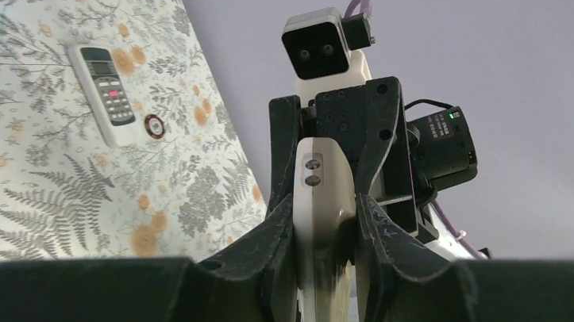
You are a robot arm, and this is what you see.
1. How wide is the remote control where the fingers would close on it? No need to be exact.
5 cm.
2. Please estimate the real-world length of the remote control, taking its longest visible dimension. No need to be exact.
13 cm.
